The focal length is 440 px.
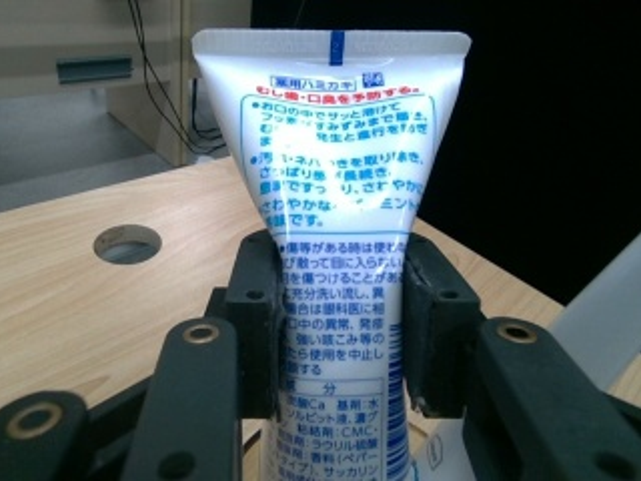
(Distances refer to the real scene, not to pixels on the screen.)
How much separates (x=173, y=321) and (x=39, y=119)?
172.1 cm

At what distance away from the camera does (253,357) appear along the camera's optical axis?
0.250ft

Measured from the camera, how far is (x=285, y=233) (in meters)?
0.09

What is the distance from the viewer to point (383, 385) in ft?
0.28

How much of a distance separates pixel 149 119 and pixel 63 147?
1.029 feet

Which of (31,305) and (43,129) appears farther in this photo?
(43,129)

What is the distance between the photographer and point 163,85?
1349 millimetres

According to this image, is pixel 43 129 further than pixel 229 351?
Yes

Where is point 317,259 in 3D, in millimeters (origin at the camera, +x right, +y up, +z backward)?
(-1, -4, -89)

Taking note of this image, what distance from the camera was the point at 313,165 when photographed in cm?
9.0

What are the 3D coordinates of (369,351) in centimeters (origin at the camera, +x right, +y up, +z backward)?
(1.0, -2.2, -8.7)

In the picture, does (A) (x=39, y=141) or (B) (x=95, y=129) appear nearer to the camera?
(A) (x=39, y=141)

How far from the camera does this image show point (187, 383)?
0.193ft

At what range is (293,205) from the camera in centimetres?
8.9

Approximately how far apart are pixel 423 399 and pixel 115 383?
0.20m

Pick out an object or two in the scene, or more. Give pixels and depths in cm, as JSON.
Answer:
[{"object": "white toothpaste tube", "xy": [335, 191], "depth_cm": 9.0}]

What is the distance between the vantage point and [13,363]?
0.23 meters

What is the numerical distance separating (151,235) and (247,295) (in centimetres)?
28.8
